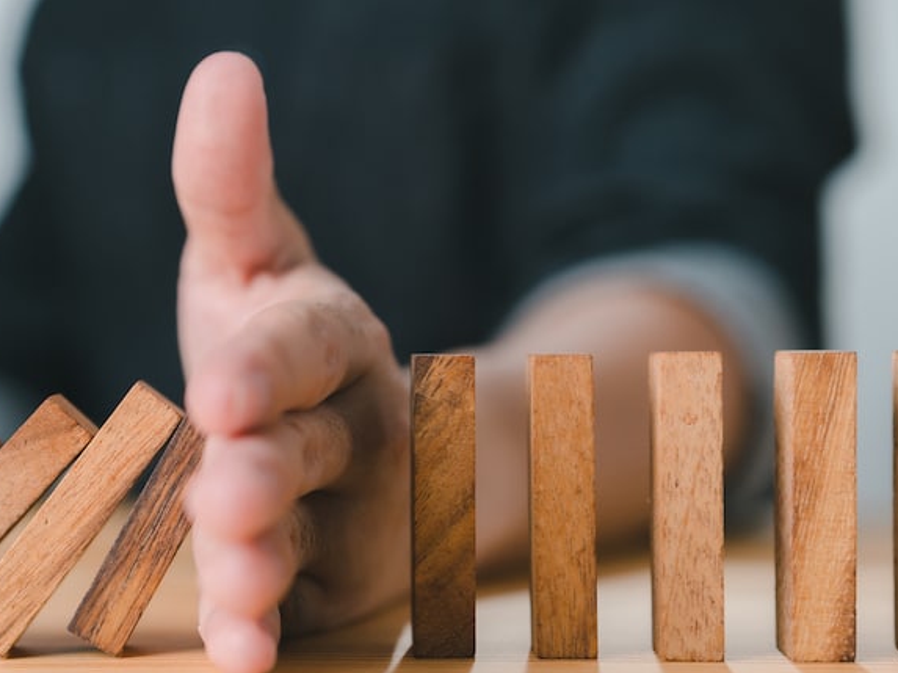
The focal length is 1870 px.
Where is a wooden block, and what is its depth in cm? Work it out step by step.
Pixel: (687, 502)
Endpoints: (684, 352), (690, 659)
Size in the image = sqrt((690 - 684)^2 + (659 - 352)^2) = 307 px
Actual size ≈ 7.3 cm
Distance from the camera = focal length * actual size / size in the image = 1870 * 7.3 / 307 = 44.5 cm
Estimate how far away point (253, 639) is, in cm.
42.5
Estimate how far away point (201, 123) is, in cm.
50.3
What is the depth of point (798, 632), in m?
0.444
